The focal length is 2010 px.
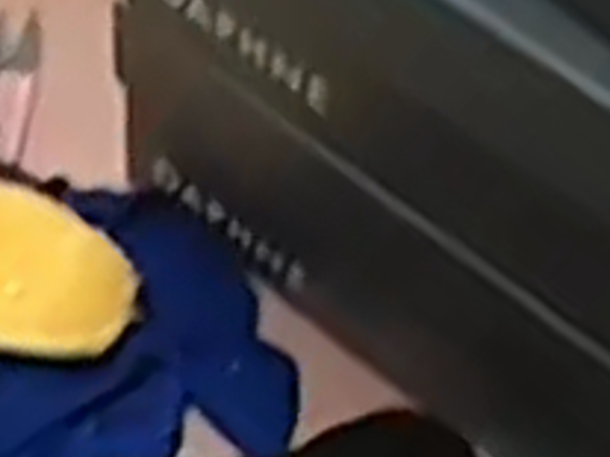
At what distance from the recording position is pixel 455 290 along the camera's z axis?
63.7 centimetres

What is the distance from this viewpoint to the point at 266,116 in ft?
2.126

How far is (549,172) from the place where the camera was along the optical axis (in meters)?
0.548

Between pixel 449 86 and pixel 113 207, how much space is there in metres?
0.196

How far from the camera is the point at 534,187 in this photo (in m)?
0.558

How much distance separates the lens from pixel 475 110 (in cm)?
55.7

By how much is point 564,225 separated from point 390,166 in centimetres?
7.4

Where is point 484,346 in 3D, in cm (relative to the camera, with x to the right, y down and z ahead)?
(5.8, 3.8, 64.7)

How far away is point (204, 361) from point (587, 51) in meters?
0.206

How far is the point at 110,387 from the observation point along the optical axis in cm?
66.7

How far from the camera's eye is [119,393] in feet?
2.198

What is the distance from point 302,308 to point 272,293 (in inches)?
0.50

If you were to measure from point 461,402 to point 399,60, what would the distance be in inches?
6.24

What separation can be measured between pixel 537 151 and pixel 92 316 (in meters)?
0.190

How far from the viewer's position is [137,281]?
0.686m

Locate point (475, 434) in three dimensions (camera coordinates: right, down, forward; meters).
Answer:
(0.058, 0.070, 0.681)

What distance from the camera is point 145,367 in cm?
67.4

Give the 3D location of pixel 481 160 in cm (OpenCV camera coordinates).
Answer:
(5.0, -1.9, 57.0)
